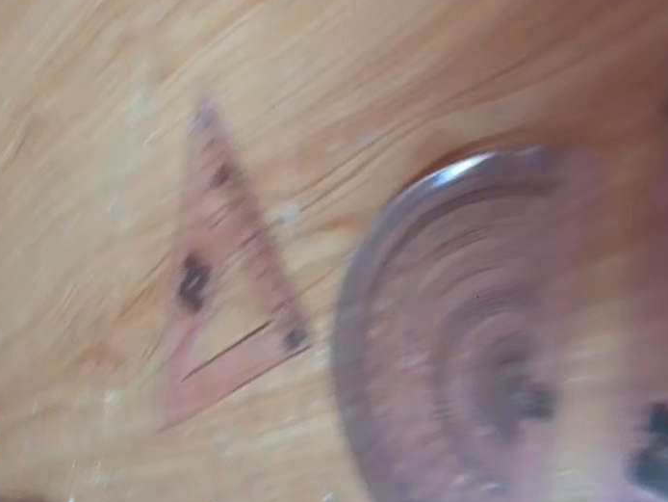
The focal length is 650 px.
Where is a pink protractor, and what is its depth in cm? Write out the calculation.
Location: (447, 372)
Endpoints: (330, 361), (557, 387)
Span in the image = sqrt((557 - 330)^2 + (387 - 361)^2) = 228 px
Actual span: about 5.7 cm
Distance = focal length * actual span / span in the image = 650 * 5.7 / 228 = 16.2 cm
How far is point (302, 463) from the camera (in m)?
0.185
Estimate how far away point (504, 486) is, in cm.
14.6
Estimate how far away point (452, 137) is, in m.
0.147
